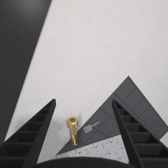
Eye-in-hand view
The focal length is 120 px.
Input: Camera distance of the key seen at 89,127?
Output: Maybe 12.4 in.
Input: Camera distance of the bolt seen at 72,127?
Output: Maybe 10.5 in.
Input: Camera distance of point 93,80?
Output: Maybe 10.6 in.
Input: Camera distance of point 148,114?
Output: Maybe 15.8 in.
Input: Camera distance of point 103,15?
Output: Maybe 8.7 in.
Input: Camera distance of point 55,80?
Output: Maybe 9.2 in.
